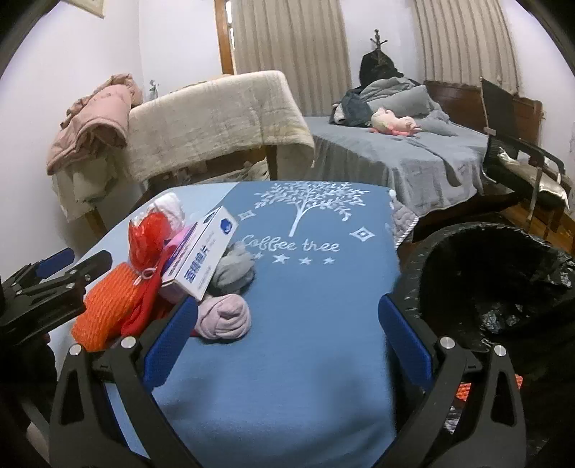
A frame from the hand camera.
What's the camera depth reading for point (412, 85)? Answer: 1156 mm.
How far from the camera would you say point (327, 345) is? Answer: 165 mm.
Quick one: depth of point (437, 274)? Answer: 218 mm.
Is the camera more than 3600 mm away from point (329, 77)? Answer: No.
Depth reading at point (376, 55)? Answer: 2006 mm.
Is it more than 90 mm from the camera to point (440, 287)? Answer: Yes.
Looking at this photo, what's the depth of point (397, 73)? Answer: 1222 mm.
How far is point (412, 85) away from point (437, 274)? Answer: 1671 mm.
